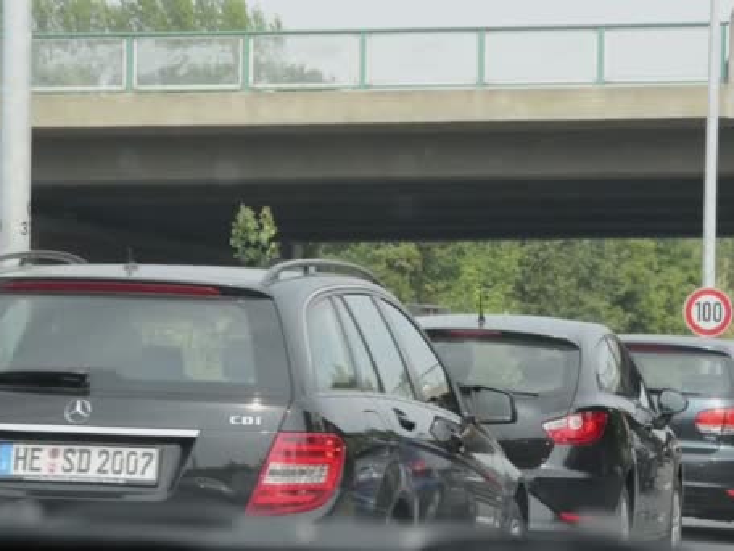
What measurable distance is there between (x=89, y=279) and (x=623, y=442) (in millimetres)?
5090

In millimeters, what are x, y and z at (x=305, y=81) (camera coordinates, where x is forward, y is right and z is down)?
(37066, -1031, -3227)

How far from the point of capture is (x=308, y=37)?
1430 inches

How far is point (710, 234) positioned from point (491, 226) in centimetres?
1450

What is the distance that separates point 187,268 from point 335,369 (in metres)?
0.71

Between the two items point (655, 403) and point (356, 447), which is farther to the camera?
point (655, 403)

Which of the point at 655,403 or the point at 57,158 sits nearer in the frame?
the point at 655,403

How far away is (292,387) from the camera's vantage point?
22.3ft

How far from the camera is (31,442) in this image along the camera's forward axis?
678cm

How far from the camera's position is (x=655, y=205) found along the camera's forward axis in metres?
46.4

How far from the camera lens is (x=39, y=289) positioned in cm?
723

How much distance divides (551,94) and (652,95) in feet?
5.42

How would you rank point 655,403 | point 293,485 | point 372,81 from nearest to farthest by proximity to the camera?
point 293,485 → point 655,403 → point 372,81

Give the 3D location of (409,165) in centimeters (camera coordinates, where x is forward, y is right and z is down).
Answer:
(3853, 74, -191)

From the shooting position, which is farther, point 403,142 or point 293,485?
point 403,142

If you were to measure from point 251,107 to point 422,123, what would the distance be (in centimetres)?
287

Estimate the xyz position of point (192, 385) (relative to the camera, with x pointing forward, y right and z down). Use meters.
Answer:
(6.85, -0.54, 0.34)

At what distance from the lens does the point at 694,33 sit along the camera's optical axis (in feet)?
120

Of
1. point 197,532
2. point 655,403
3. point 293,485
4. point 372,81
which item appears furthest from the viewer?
point 372,81

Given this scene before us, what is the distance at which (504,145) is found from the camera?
38243 millimetres

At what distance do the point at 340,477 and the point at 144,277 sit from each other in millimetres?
949

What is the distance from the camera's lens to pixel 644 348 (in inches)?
634

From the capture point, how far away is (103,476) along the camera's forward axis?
669cm
